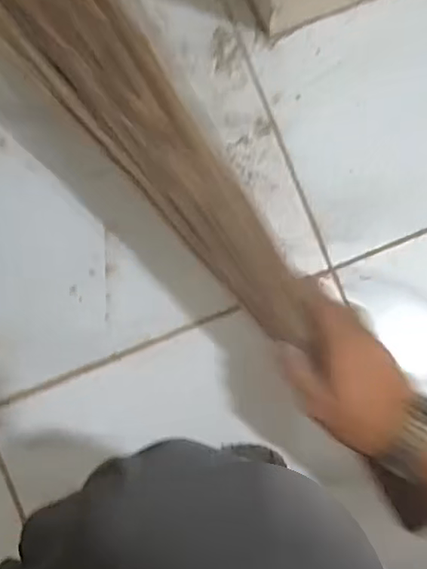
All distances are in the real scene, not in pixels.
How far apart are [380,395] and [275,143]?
318mm

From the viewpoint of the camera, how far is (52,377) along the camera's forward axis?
615mm

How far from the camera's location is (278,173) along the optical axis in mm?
643

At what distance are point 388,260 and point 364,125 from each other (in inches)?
5.59

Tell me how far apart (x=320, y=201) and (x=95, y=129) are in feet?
0.818

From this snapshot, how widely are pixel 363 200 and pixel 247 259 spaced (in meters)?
0.213

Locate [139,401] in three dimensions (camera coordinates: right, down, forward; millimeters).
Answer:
(-79, 126, 617)

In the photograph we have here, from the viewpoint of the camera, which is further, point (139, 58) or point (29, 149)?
point (29, 149)

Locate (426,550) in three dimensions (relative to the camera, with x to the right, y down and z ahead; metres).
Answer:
(0.228, 0.282, 0.581)

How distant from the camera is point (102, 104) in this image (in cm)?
50.1

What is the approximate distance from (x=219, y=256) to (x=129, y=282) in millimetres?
175

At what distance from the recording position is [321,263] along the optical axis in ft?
2.048

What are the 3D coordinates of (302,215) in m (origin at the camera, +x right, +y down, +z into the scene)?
(0.095, -0.070, 0.636)

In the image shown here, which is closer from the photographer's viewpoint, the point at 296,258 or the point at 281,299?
the point at 281,299

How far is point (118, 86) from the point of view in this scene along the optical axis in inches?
19.48

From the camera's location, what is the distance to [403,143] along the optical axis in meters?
0.631

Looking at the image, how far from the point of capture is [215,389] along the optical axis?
24.37 inches

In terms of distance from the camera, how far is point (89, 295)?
633 mm

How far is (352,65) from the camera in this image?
64.8cm

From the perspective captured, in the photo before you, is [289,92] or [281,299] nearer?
[281,299]

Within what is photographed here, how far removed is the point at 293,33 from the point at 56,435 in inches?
19.36
